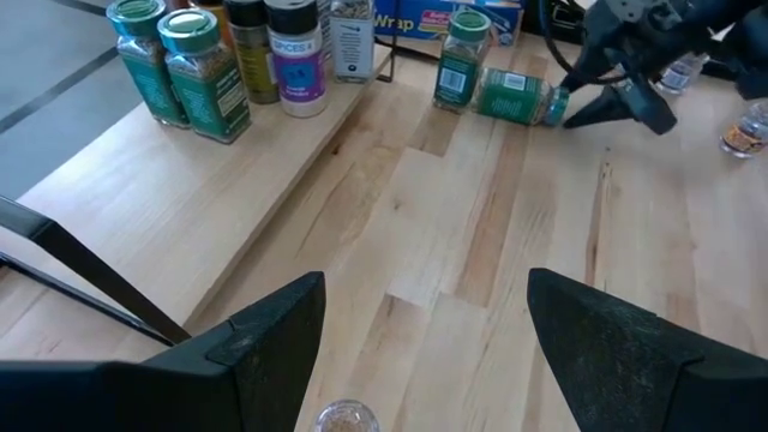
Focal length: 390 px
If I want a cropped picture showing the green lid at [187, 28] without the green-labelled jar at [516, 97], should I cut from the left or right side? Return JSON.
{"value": "right"}
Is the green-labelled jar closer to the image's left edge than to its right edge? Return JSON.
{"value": "no"}
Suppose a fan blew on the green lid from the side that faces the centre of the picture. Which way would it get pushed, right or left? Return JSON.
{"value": "left"}
